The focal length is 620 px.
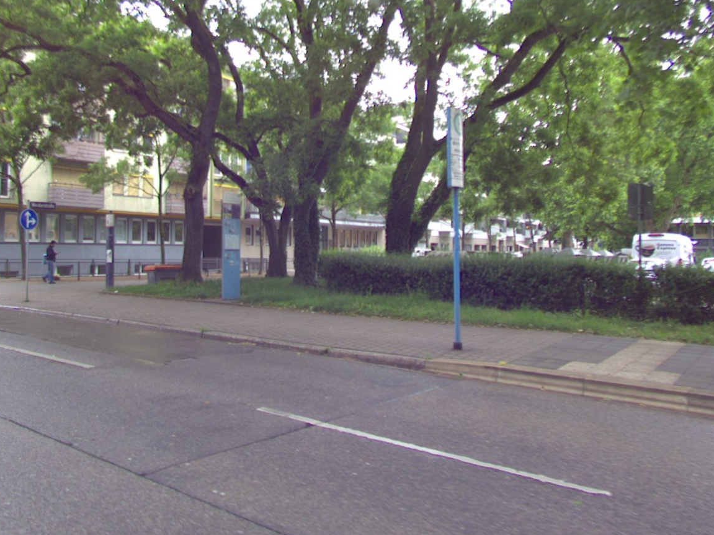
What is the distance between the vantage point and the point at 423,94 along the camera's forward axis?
1918cm

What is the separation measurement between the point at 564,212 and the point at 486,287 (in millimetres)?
30498

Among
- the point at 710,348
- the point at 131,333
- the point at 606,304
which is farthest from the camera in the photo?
the point at 606,304

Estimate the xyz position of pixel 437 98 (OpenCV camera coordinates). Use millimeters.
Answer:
(2492, -5204, 19706)

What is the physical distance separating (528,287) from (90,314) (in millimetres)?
9956

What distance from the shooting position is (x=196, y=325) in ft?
39.6

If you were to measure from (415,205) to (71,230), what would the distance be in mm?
25937

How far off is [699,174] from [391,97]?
4106cm

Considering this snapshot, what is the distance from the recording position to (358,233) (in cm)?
6641

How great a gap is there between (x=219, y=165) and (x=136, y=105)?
4573 millimetres

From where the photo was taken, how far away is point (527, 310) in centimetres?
1253

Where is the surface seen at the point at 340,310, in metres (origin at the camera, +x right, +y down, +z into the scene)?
(-0.39, 0.90, 13.60)

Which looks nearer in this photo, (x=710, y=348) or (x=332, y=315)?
(x=710, y=348)

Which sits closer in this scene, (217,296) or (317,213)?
(217,296)

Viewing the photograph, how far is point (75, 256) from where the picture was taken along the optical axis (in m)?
37.8

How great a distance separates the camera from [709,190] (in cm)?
5216

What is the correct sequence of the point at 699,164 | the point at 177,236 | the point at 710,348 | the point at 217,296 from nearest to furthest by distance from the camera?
the point at 710,348 < the point at 217,296 < the point at 177,236 < the point at 699,164

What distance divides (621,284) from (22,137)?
2072 cm

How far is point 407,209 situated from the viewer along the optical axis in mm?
21346

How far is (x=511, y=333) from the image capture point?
1085 centimetres

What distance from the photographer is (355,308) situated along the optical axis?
13.5 m

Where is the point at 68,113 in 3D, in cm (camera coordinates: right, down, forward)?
(-1102, -570, 2224)

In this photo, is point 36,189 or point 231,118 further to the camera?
point 36,189
